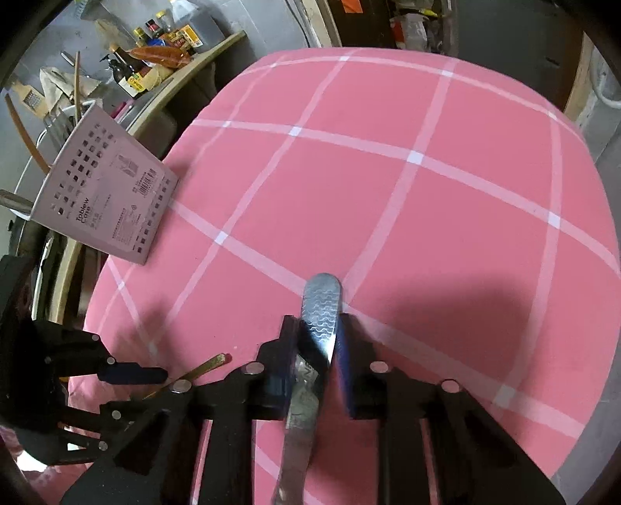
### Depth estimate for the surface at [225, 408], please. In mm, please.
62 millimeters

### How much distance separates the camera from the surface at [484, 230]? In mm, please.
114 millimeters

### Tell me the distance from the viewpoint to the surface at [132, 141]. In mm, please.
156 millimeters

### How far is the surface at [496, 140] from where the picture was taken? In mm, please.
119 millimeters

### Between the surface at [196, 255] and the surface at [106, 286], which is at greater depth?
the surface at [106, 286]

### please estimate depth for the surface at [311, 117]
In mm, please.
186 millimeters

